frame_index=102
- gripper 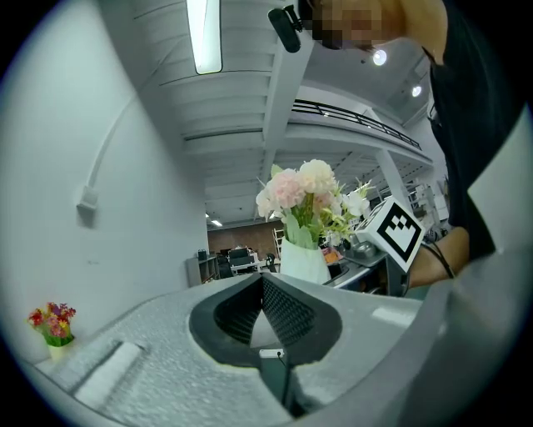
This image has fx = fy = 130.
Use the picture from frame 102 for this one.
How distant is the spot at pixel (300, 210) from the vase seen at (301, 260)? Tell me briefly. Best guess: 0.062 metres.
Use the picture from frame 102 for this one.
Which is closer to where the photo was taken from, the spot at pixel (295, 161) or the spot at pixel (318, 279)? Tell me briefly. It looks like the spot at pixel (318, 279) is nearer.
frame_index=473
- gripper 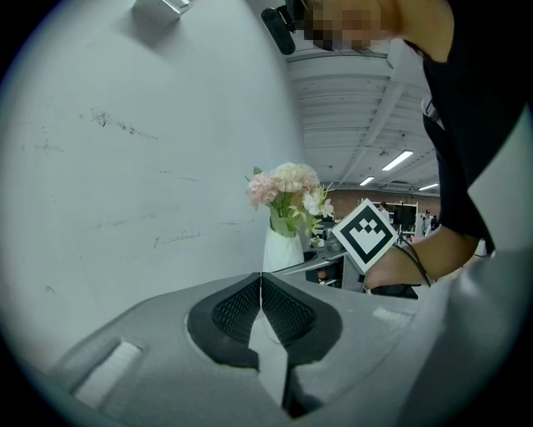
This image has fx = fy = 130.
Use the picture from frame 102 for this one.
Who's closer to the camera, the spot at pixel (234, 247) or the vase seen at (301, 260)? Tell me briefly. The closer one is the vase seen at (301, 260).
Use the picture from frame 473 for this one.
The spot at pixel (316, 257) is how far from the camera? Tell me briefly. Around 0.174 metres.
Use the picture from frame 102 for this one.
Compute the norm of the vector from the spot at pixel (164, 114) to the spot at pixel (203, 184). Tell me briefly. About 1.496 metres, straight-line.
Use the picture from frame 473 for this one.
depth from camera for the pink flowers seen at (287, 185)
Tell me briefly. About 0.154 metres from the camera.
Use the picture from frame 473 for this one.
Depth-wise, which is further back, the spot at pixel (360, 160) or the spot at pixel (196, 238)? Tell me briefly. It would be the spot at pixel (360, 160).
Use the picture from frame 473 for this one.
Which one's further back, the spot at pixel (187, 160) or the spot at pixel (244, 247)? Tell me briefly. The spot at pixel (244, 247) is more distant.
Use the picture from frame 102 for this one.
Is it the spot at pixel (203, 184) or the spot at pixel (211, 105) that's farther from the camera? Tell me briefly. The spot at pixel (203, 184) is further away.
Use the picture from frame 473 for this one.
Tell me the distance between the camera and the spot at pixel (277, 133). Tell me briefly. It's roughly 0.623 metres from the lens.
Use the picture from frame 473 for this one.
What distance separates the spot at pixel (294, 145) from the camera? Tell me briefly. I'd estimate 1.046 metres.
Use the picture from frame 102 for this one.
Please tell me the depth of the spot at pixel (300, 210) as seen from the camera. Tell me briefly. Its depth is about 0.146 metres.
